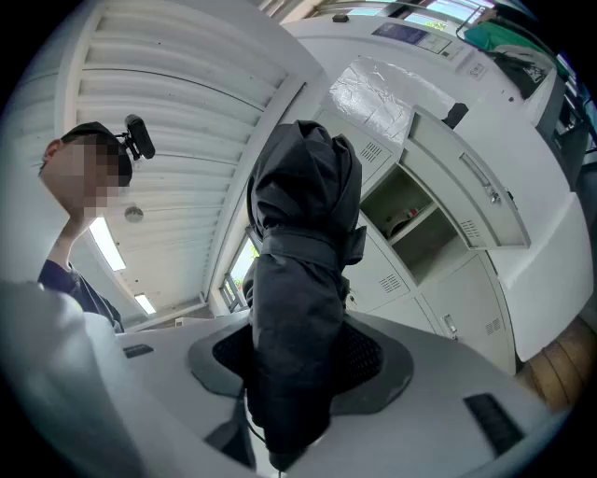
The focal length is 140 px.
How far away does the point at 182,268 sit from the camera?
8.057 feet

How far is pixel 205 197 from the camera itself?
5.724 ft

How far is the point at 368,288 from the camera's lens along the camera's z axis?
562mm

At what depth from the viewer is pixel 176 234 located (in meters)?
1.838

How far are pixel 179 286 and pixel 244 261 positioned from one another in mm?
2020

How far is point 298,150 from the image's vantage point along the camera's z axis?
3.11 inches

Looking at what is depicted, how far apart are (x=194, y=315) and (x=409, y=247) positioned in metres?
5.024

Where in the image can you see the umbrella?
(298, 272)

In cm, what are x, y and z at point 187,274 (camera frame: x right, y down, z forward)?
(-255.4, 81.6, 270.6)

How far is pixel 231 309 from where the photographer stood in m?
3.362

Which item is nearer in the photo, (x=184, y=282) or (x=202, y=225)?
(x=202, y=225)

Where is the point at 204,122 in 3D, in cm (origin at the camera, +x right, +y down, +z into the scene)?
(-92.6, -113.9, 99.7)

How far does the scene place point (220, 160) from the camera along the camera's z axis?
1461 mm

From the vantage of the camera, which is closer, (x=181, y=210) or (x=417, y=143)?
(x=417, y=143)

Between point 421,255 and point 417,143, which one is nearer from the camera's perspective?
point 417,143

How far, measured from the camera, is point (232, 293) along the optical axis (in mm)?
3252

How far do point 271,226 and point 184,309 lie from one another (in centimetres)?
487.2

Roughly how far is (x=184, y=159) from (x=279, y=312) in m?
1.903
